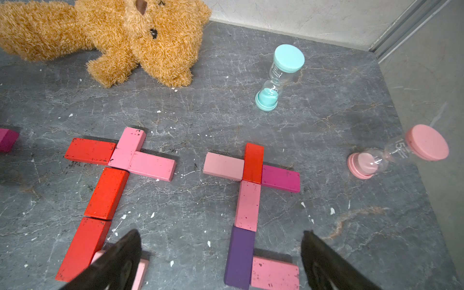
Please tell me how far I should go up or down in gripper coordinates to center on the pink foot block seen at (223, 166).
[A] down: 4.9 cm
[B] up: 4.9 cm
[A] down: 4.9 cm

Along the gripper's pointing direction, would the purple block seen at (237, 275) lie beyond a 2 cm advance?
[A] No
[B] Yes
[B] Yes

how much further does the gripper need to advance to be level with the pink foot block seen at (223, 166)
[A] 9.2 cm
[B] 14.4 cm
[B] 14.4 cm

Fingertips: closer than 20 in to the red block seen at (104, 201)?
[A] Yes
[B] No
[A] Yes

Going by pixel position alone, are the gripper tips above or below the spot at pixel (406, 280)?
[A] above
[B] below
[A] above

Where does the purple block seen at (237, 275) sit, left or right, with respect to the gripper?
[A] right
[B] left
[A] right

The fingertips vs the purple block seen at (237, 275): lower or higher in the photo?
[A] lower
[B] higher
[B] higher

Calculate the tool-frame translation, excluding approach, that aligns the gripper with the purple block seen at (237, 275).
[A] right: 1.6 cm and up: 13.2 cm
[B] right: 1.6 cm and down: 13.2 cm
[B] right: 1.6 cm and down: 13.2 cm

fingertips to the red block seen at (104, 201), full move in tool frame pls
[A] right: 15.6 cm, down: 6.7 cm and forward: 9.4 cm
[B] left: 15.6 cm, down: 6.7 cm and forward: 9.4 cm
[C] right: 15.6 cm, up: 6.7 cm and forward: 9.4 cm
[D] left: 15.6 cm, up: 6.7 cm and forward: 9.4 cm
[B] left: 15.6 cm, down: 6.7 cm and forward: 9.4 cm

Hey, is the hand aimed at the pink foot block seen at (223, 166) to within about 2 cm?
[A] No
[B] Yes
[A] No

